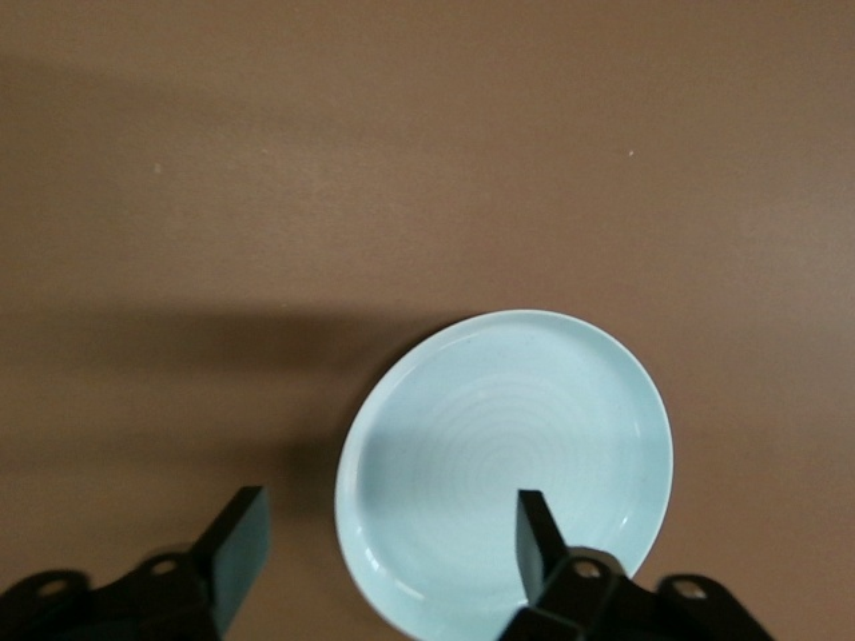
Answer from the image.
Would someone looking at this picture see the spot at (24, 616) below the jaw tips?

Yes.

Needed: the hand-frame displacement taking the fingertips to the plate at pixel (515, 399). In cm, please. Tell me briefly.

The fingertips need to go 5.7 centimeters to the right, 0.5 centimeters up and 11.4 centimeters forward.

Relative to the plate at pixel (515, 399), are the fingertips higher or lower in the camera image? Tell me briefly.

In the camera image, the fingertips appear lower than the plate at pixel (515, 399).

